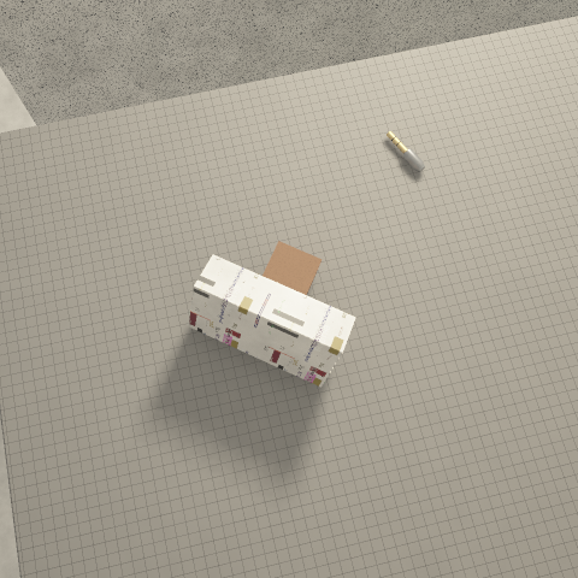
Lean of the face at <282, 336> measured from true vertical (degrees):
20
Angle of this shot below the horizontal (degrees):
74
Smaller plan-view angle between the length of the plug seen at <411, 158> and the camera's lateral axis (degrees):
52
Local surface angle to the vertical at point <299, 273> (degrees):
90
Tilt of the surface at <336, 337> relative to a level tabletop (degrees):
20
